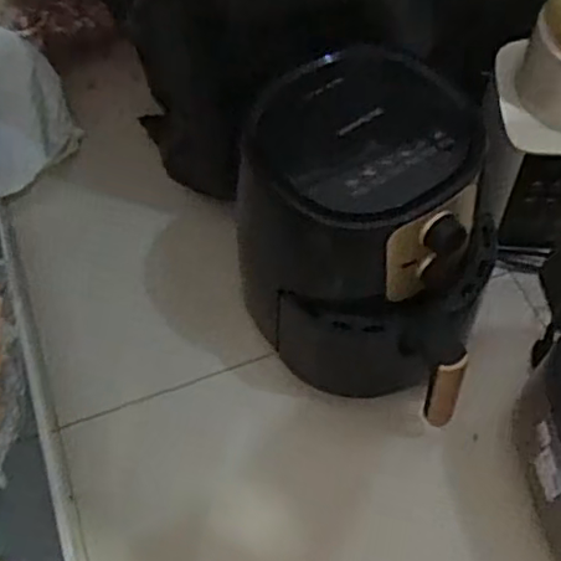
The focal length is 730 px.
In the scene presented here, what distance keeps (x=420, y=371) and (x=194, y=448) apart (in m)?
0.28

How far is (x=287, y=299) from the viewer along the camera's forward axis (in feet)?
2.40

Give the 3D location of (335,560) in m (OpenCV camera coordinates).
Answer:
(0.061, 0.307, 0.789)

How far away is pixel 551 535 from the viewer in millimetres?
732

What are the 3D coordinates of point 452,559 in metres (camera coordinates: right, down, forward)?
(0.188, 0.305, 0.789)

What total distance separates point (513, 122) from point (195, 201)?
0.45 metres

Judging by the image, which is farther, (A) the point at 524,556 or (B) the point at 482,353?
(B) the point at 482,353

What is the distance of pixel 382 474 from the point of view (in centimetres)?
82.7

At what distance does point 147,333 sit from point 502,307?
43.9 cm

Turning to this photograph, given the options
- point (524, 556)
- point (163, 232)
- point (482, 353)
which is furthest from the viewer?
point (163, 232)

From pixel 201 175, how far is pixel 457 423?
45.2cm

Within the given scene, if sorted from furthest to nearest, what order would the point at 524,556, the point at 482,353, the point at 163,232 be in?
the point at 163,232 → the point at 482,353 → the point at 524,556

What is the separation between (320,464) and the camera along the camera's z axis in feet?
2.73

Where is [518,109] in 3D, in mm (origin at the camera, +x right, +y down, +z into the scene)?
(270, -194, 835)

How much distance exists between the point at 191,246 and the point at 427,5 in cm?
42.7

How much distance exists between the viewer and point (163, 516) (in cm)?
81.0

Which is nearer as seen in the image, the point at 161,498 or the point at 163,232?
the point at 161,498

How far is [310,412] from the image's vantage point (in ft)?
2.80

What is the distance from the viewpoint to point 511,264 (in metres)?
0.95

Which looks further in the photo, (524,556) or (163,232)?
(163,232)

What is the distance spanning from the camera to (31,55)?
41.16 inches

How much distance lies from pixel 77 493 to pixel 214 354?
0.23 metres

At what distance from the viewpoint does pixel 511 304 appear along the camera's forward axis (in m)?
0.90
